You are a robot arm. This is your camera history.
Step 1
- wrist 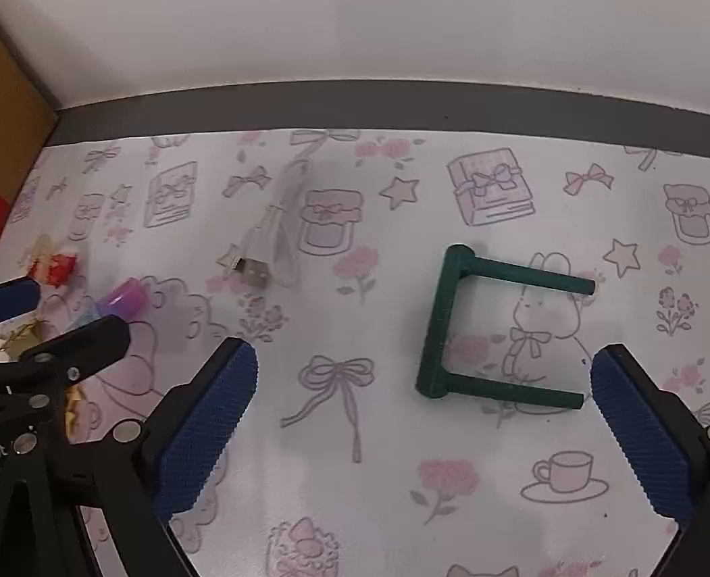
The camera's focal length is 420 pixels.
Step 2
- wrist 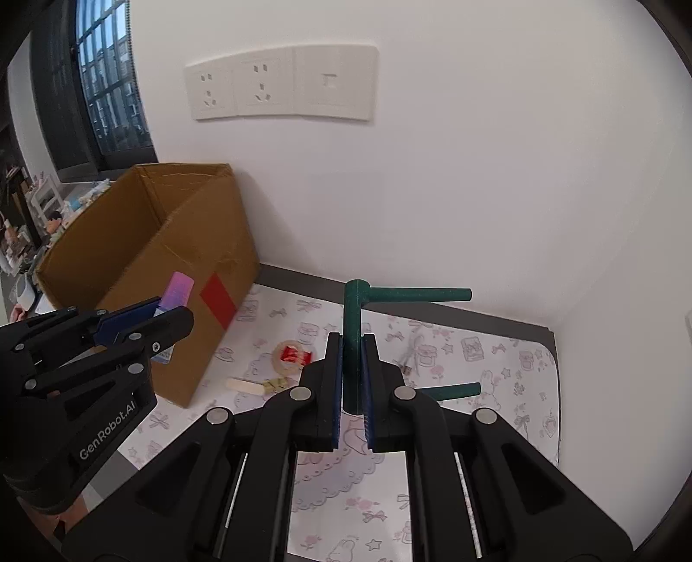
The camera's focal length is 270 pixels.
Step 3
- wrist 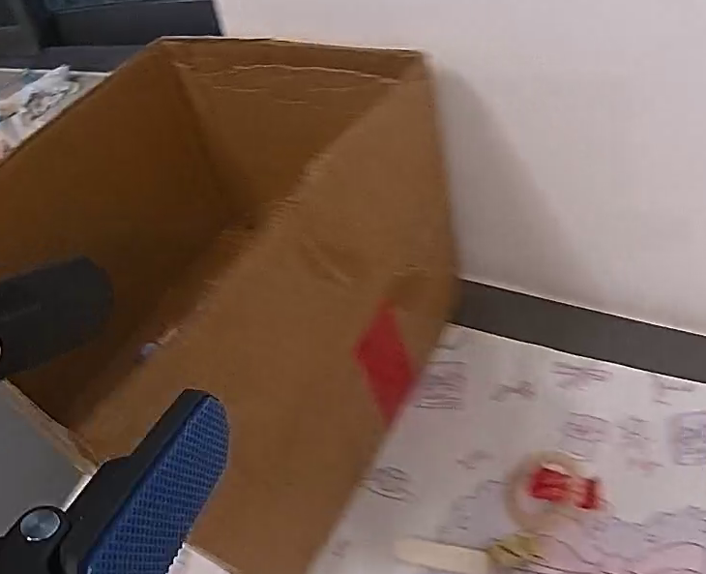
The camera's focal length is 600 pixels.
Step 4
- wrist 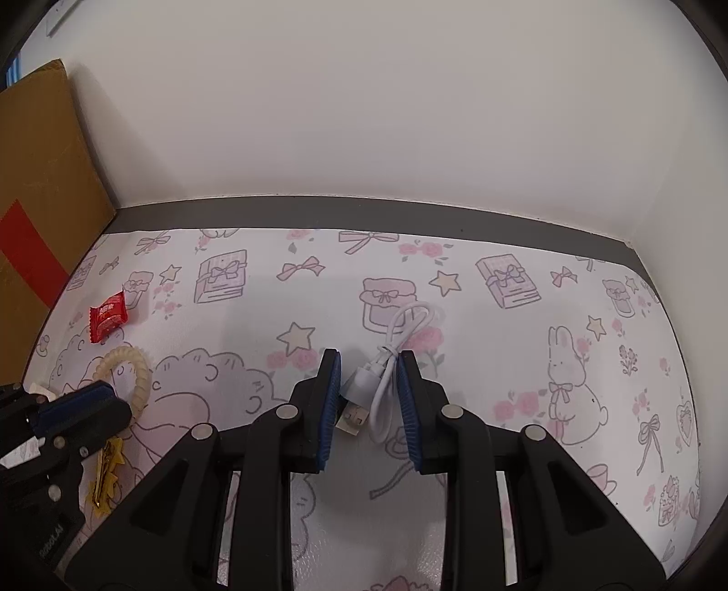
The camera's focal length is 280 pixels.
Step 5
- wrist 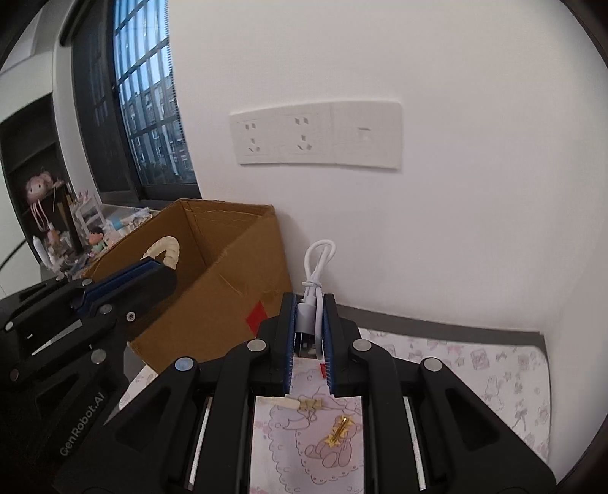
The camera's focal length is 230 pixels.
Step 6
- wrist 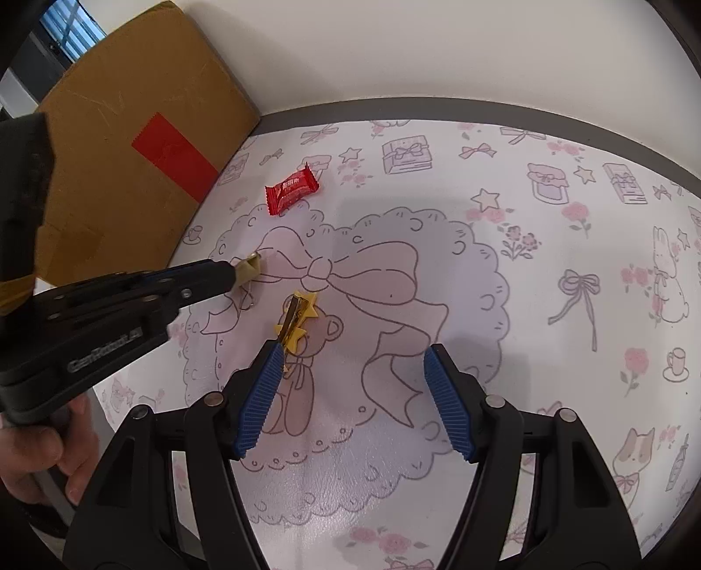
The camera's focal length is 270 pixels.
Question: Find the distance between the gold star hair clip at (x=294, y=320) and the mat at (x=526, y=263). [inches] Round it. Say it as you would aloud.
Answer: five inches

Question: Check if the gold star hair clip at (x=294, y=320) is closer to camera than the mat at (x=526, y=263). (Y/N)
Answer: N

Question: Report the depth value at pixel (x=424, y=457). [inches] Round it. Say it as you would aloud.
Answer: four inches

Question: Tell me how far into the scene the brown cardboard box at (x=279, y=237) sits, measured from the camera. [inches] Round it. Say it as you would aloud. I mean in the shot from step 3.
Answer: ten inches

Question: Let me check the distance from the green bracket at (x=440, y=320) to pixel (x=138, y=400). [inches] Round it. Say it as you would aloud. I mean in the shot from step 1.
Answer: six inches

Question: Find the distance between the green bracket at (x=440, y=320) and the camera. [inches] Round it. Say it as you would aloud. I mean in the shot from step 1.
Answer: seven inches

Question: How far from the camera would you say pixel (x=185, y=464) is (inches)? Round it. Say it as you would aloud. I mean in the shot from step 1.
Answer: three inches

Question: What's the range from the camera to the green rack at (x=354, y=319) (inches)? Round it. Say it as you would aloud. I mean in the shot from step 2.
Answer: five inches

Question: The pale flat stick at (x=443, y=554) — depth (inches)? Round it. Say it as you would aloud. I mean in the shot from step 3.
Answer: fourteen inches

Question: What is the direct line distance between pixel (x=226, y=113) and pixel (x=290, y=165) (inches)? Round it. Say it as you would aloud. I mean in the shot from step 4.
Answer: three inches

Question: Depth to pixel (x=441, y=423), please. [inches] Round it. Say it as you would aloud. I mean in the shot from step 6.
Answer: four inches

